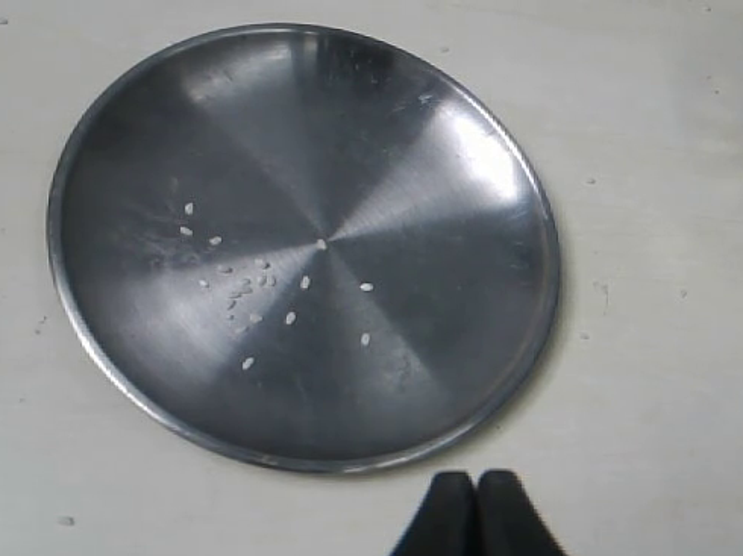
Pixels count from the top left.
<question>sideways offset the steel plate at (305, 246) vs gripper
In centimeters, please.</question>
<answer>left: 6.8</answer>
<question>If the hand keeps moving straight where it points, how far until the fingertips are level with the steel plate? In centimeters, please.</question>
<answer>19.8</answer>
